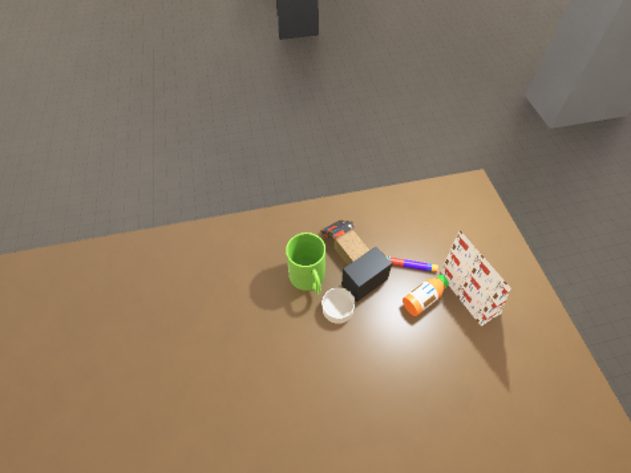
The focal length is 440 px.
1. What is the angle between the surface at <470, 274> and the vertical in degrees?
0
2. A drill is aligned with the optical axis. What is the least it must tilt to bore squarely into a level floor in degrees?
32
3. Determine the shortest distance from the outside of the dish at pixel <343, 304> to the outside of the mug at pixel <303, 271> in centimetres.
1.1
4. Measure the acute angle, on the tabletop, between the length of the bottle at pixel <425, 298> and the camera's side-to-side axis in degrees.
36
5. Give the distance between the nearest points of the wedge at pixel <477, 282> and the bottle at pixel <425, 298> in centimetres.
1.2
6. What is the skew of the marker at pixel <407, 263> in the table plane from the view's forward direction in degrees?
78
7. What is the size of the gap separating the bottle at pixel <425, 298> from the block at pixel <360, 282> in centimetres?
6.1
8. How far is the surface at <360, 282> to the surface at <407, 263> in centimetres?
15.4
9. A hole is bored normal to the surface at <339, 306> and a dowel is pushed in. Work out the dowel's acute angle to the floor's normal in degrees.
0
